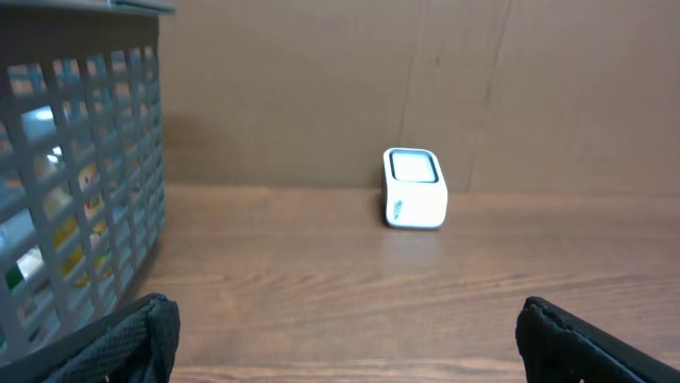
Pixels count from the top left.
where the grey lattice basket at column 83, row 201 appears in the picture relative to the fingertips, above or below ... above
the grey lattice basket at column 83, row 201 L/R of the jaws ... left
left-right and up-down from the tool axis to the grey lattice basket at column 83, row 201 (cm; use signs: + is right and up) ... [-17, -3]
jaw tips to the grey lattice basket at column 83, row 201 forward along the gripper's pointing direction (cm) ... 13
